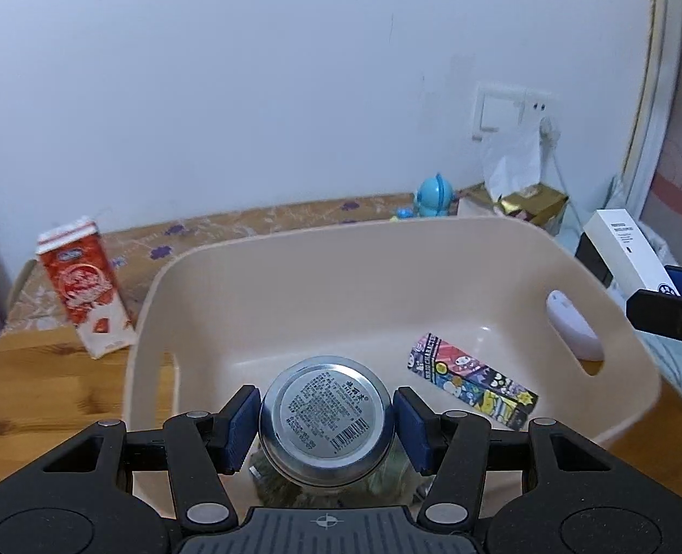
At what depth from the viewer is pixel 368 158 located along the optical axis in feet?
1.828

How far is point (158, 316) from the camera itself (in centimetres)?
23.4

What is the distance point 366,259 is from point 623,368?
0.669 ft

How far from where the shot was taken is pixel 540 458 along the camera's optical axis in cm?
7.3

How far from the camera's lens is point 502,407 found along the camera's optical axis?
279 millimetres

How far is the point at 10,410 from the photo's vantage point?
0.277 m

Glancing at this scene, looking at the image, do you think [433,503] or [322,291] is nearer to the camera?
[433,503]

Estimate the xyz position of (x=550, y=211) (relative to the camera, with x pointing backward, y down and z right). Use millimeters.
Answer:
(-452, -84, 261)

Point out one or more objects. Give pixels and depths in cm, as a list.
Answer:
- red carton [85,294]: 30.0 cm
- round tin [327,421]: 12.8 cm
- colourful flat packet [473,387]: 29.2 cm
- beige bin [617,345]: 21.9 cm
- worktop [52,356]: 33.4 cm

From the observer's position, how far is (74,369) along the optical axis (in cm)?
32.4

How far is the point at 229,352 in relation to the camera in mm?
326

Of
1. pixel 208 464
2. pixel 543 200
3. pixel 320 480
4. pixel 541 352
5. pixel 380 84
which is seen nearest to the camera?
pixel 208 464

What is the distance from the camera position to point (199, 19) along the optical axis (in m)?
0.392

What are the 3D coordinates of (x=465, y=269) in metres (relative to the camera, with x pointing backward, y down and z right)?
(-0.334, -0.007, 0.106)

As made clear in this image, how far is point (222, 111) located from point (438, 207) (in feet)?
0.987

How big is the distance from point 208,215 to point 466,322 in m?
0.381

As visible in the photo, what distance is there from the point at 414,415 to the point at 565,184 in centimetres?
70.3

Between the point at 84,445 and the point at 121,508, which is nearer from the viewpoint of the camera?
the point at 121,508
